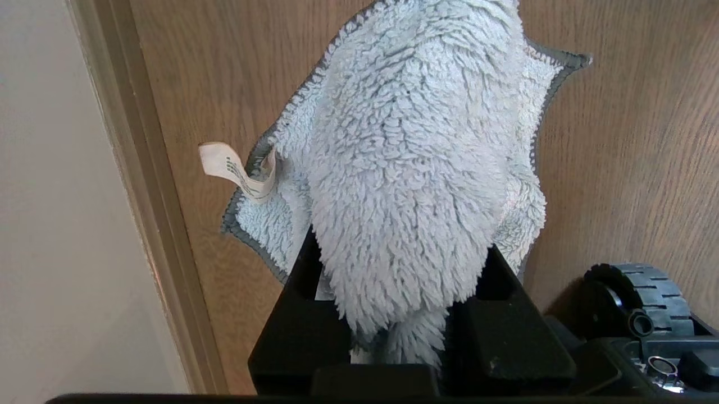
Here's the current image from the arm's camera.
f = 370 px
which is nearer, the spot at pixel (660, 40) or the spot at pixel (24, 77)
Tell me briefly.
The spot at pixel (24, 77) is closer to the camera.
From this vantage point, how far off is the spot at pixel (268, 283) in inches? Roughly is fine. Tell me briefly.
About 22 in.
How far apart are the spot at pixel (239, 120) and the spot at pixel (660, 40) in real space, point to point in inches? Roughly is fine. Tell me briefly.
The distance is about 20 in.
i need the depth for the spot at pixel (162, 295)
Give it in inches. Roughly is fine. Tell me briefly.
Looks like 19 in.
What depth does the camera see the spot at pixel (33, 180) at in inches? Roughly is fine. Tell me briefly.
It's roughly 12 in from the lens.
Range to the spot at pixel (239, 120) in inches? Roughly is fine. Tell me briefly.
The camera is 18 in from the spot at pixel (239, 120).
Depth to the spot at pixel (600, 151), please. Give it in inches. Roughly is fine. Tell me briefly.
The spot at pixel (600, 151) sits about 18 in away.
